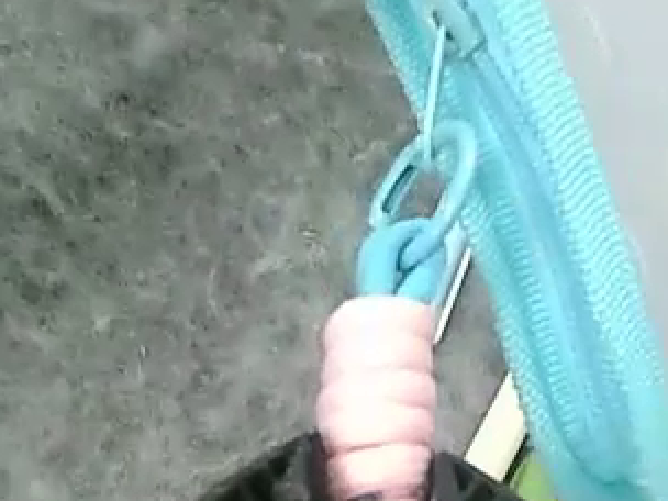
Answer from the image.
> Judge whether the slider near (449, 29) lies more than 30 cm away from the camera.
no
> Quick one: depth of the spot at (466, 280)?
roughly 27.5 cm
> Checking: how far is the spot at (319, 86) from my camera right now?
roughly 27.5 cm
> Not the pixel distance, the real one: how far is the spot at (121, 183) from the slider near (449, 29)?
roughly 12.0 cm
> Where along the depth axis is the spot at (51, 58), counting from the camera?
roughly 26.8 cm
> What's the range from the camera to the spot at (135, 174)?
roughly 26.7 cm
